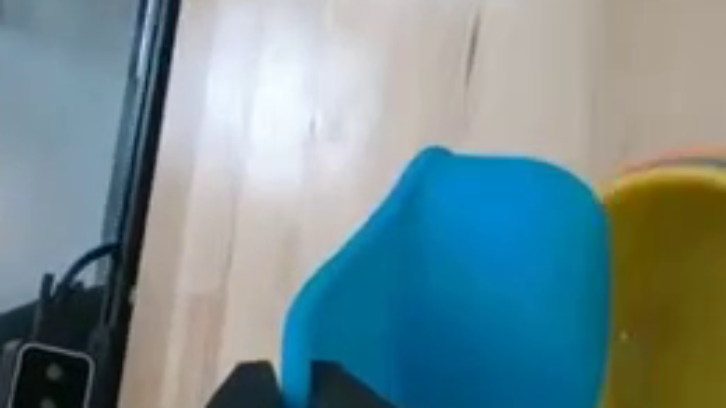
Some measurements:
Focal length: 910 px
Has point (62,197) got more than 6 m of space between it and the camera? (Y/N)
N
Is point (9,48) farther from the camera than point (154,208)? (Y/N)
Y
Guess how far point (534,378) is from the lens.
0.16 m
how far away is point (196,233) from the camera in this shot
0.46 m
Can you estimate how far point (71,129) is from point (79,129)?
0.05 m
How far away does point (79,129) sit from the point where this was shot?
2.62 m
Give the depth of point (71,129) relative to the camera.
2.66 m
